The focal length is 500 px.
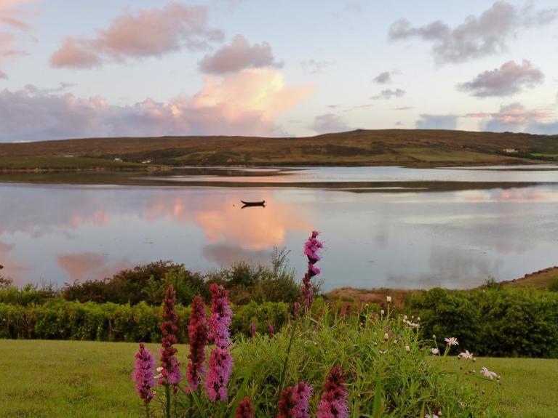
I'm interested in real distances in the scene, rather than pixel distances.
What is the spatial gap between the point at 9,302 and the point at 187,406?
359 inches

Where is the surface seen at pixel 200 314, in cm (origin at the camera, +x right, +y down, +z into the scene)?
(-47, 62, 291)

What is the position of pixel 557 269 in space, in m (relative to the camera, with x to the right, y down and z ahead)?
(10.64, 2.32, 19.85)

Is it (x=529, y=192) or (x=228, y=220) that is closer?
(x=228, y=220)

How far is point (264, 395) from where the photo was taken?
14.0 feet

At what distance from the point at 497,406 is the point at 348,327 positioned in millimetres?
1974

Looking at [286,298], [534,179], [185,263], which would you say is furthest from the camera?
[534,179]

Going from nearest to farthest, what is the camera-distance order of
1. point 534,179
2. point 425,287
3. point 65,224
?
1. point 425,287
2. point 65,224
3. point 534,179

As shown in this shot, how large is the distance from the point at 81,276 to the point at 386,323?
52.4 ft

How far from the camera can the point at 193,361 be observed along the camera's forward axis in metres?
2.90

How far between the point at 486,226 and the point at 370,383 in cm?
2983

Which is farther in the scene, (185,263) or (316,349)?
(185,263)

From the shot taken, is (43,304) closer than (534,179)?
Yes

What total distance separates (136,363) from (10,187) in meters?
67.8

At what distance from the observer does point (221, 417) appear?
3532mm

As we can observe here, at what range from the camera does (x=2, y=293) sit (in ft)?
36.9

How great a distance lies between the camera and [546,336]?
9.27 meters

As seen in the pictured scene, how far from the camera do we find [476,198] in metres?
47.8

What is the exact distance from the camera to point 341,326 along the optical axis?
5018mm

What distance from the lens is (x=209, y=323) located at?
2991mm

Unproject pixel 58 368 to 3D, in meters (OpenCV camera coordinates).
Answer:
(-3.06, 2.22, 6.70)

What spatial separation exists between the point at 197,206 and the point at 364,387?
1471 inches

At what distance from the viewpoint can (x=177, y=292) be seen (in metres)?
12.5
